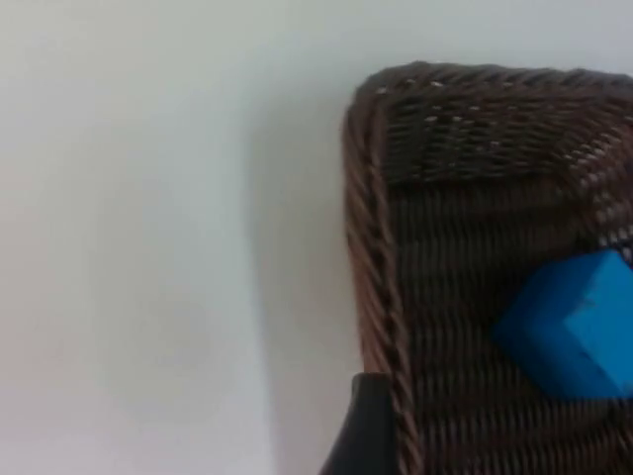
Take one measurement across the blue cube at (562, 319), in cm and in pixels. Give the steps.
Actual size ~ 6.7 cm
Opposite edges: (562, 260), (562, 397)
Size in pixels = 397 - 260 = 137 px
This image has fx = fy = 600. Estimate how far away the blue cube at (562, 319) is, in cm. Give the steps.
Depth = focal length * actual size / size in pixels = 600 * 6.7 / 137 = 29.3 cm
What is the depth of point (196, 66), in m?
0.307
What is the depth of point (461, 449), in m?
0.300
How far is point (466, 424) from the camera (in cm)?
30.4
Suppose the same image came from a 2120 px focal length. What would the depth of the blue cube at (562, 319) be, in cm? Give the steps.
Depth = focal length * actual size / size in pixels = 2120 * 6.7 / 137 = 103.7 cm
